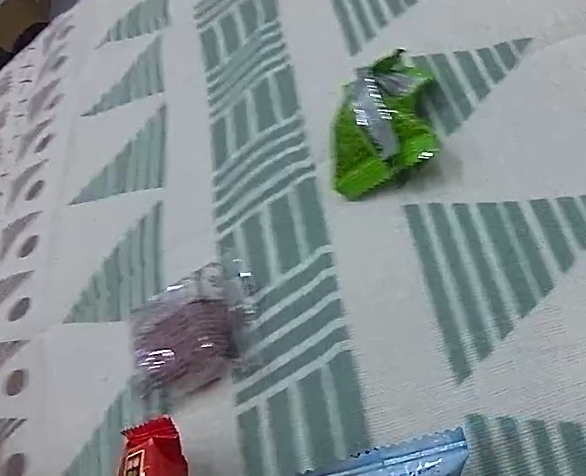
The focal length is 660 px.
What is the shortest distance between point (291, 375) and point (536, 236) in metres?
0.094

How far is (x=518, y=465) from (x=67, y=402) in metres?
0.209

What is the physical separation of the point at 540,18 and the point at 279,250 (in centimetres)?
14.0

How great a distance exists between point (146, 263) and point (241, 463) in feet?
0.391

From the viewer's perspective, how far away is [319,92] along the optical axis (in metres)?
0.294

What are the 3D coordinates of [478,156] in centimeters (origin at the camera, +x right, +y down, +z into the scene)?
(6.5, -3.0, 22.7)

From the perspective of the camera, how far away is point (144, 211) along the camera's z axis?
0.327 m

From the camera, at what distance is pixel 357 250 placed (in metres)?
0.234

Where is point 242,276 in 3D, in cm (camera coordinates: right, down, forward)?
(-2.0, 1.5, 26.2)

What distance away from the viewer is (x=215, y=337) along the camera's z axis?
0.776 feet

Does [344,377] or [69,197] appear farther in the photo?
[69,197]

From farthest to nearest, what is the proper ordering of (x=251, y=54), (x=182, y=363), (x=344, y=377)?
(x=251, y=54) > (x=182, y=363) > (x=344, y=377)

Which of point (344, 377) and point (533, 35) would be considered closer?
point (344, 377)

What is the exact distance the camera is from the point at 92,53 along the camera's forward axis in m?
0.475

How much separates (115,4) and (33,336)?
0.296 m

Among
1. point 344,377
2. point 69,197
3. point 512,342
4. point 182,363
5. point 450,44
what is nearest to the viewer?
point 512,342

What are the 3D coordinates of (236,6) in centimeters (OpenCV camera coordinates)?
(-3.7, -14.1, 38.3)

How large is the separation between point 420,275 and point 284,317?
54 mm

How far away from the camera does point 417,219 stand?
0.742ft

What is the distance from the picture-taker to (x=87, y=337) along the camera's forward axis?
0.302m

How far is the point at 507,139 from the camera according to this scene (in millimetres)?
223

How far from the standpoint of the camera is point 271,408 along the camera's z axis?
0.221 meters

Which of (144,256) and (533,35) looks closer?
(533,35)
